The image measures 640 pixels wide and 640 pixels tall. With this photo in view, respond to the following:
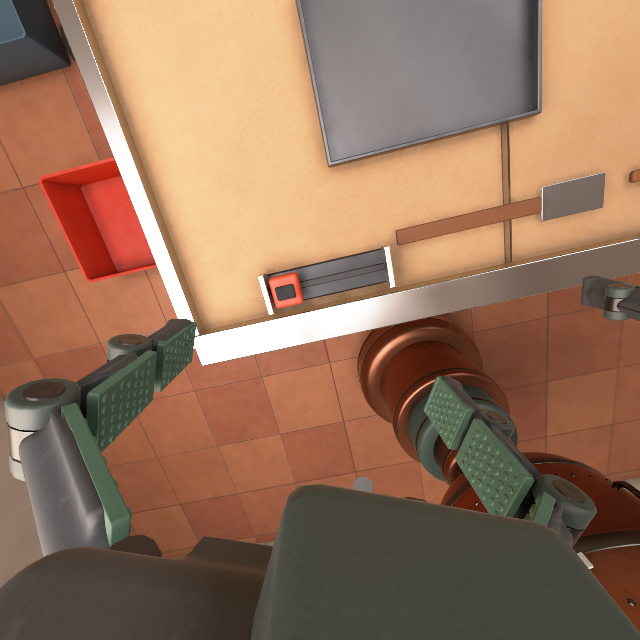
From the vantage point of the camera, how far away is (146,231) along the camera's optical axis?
18.74 inches

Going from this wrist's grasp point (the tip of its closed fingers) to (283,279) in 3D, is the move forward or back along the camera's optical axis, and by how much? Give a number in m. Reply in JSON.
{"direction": "forward", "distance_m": 0.311}

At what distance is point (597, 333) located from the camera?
1.38 metres

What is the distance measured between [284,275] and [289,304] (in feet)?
0.16

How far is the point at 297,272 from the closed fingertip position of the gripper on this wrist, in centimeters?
36.0

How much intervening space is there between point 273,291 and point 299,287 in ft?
0.14

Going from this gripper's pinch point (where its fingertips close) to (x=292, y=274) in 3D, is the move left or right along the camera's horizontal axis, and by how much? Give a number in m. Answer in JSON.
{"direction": "left", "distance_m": 0.043}

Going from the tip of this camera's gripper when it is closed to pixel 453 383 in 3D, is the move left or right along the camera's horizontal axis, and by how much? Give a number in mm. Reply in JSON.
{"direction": "right", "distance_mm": 76}

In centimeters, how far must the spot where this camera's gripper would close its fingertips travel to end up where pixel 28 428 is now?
11.8

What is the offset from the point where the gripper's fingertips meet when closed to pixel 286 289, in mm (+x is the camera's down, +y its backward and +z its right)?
(-77, -308, -52)

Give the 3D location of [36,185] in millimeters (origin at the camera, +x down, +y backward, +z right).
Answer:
(-530, -1168, -1118)

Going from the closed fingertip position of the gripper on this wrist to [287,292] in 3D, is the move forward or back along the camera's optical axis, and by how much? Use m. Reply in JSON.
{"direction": "forward", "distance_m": 0.309}

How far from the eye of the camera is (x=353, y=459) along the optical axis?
5.245ft

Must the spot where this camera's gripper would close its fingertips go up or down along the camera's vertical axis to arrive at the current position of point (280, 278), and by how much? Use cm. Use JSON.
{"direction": "up", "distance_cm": 9.5}

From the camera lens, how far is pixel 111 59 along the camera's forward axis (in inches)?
16.78

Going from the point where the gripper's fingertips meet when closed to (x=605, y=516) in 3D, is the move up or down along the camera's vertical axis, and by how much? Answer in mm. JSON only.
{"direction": "down", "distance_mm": 268}

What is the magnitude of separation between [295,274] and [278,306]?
61 millimetres

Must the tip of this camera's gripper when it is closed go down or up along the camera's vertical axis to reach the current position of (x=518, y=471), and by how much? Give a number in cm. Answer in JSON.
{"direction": "down", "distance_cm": 2.7}

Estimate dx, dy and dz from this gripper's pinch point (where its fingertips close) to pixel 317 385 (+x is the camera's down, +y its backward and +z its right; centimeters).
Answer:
(29.4, -128.6, -1.0)

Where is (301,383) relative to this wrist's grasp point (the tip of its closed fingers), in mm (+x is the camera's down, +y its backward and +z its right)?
(284, -1282, -89)
